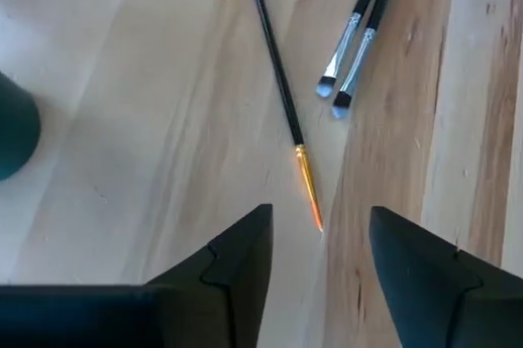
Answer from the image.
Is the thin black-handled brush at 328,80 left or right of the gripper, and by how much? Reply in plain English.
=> The off-center distance of the thin black-handled brush at 328,80 from the gripper centerline is 0.3 inches right.
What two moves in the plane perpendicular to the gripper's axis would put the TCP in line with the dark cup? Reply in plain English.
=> Lining up the fingers on the dark cup means moving them 5.2 inches left and 1.3 inches up.
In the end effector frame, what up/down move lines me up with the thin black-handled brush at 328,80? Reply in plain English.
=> The tool-frame vertical offset from the gripper line to the thin black-handled brush at 328,80 comes out to 1.6 inches up.
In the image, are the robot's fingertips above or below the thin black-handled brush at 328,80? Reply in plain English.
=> In the image, the robot's fingertips are below the thin black-handled brush at 328,80.
